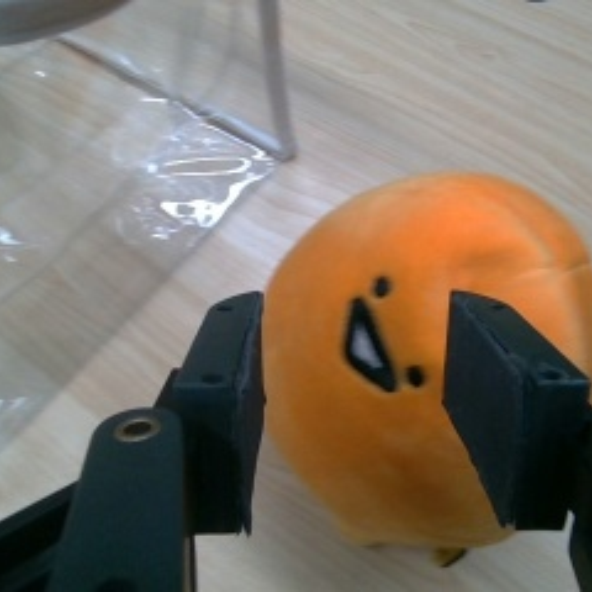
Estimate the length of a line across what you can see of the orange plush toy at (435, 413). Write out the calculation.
Real span ≈ 11.0 cm
Edges: (435, 176), (435, 546)
Span in the image = 546 − 176 = 370 px
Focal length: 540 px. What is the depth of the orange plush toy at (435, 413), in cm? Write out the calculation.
Distance = focal length × real span ÷ span in the image = 540 × 11.0 ÷ 370 = 16.1 cm
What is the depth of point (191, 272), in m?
0.284
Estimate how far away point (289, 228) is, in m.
0.298
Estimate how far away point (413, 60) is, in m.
0.364
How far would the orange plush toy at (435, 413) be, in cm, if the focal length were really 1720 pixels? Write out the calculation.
Distance = focal length × real span ÷ span in the image = 1720 × 11.0 ÷ 370 = 51.1 cm
